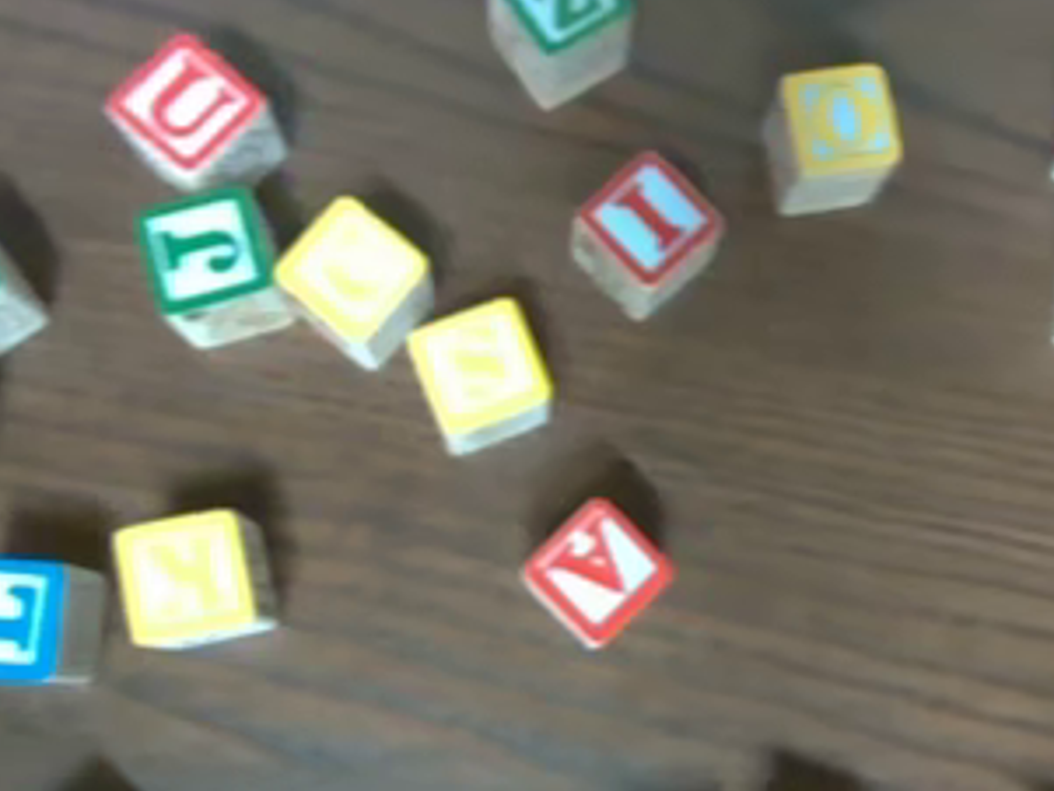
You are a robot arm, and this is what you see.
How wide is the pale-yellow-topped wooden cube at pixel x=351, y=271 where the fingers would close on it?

37 mm

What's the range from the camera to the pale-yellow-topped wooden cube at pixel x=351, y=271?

298 mm

